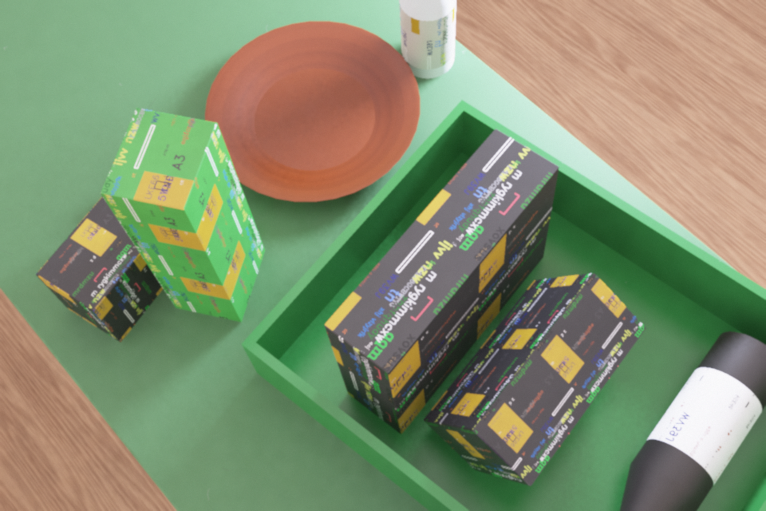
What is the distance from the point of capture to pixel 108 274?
79.3 cm

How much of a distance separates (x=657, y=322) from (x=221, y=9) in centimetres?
55.9

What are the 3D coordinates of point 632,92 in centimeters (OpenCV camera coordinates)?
(47.4, -31.0, 177.0)

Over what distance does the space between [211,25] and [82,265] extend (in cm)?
33.4

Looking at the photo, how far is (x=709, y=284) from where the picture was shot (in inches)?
31.31

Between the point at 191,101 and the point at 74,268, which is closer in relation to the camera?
the point at 74,268

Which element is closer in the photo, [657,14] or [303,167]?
[303,167]

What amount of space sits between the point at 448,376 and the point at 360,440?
12.0cm

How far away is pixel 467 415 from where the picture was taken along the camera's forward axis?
0.707 m

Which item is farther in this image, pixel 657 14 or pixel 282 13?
pixel 657 14

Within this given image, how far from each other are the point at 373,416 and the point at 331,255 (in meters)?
0.144

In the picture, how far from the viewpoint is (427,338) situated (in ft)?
2.254

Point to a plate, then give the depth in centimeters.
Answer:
(314,110), 94.2 centimeters

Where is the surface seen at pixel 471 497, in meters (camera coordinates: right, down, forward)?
(0.073, 0.200, 0.771)

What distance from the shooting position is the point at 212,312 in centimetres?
84.6

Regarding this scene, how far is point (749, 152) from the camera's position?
5.585ft

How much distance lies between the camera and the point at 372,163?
0.901m

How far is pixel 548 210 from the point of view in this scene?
772 millimetres
